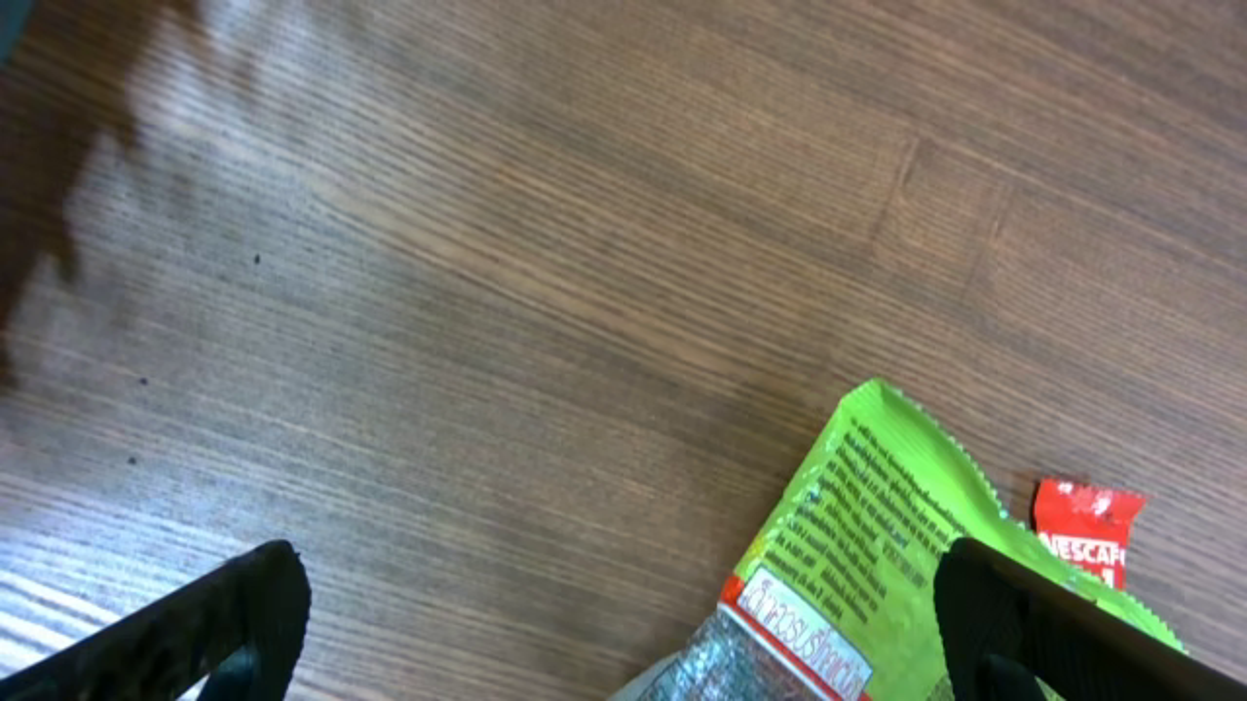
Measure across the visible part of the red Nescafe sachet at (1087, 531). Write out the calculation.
Physical size: about 3.3 cm
Edge pixels: (1032, 519), (1127, 541)
Size in the image = sqrt((1127 - 1032)^2 + (541 - 519)^2) = 98 px
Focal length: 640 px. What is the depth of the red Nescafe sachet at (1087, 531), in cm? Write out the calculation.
Distance = focal length * physical size / size in the image = 640 * 3.3 / 98 = 21.6 cm
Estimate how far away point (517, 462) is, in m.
0.186
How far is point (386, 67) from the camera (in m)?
0.180
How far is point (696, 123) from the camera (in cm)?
19.2
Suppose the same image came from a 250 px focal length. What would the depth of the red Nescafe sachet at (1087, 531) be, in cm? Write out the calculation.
Distance = focal length * physical size / size in the image = 250 * 3.3 / 98 = 8.4 cm
